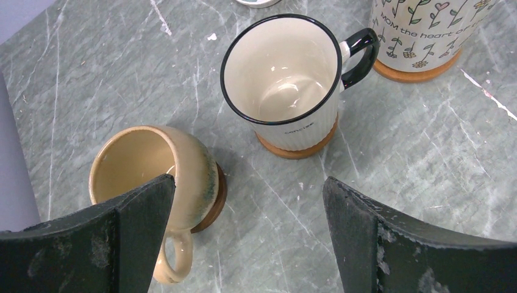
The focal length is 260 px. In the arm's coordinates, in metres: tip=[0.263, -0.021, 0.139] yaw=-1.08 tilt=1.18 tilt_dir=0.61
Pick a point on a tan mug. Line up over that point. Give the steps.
Tan mug: at (147, 152)
Going straight down, the gripper lands at: (286, 199)
Offset right in the picture ≈ -0.125 m
Offset up in the picture ≈ 0.042 m
Picture right, in the arm's axes = (cos(yaw), sin(yaw)) = (cos(-1.08), sin(-1.08)) = (0.471, -0.882)
Picture up, in the arm's axes = (-sin(yaw), cos(yaw)) = (0.882, 0.471)
Move = offset right * picture right + offset up * picture up = -0.125 * (0.471, -0.882) + 0.042 * (0.882, 0.471) = (-0.022, 0.130) m
New position = tip + move = (0.263, -0.021) + (-0.022, 0.130) = (0.241, 0.109) m
Length of the move = sqrt((-0.022)^2 + 0.130^2) = 0.132 m
Already lined up (within 0.02 m)? 0.132 >= 0.02, so no
